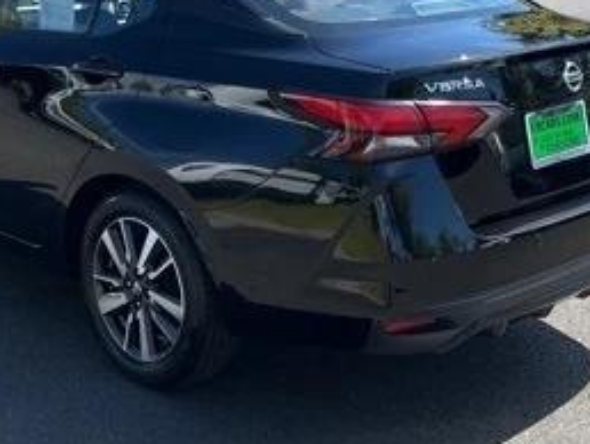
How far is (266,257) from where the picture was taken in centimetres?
371

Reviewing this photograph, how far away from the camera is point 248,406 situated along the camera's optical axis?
4.14 m

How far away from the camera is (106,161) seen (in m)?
4.09

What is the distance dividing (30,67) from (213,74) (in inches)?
35.6

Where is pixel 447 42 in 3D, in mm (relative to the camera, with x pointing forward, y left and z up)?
(3884, -469, 556)

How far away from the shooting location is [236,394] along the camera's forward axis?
4209 millimetres

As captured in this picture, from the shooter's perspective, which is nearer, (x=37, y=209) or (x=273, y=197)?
(x=273, y=197)

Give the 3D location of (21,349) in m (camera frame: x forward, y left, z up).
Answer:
(4.52, 0.99, -0.46)

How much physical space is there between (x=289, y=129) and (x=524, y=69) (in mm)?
760

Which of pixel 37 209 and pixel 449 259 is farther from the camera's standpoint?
pixel 37 209

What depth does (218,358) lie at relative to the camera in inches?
158

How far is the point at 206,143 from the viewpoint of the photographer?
378 centimetres

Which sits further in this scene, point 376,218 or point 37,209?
point 37,209

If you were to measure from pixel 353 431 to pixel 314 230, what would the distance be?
75 cm

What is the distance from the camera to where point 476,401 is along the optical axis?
421cm

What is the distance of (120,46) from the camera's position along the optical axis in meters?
4.15

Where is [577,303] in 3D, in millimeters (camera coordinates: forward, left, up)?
(5047, -1099, -311)

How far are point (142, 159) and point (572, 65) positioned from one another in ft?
4.53

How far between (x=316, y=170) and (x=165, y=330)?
0.87 m

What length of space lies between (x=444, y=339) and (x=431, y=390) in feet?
2.08

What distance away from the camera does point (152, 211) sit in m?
3.99
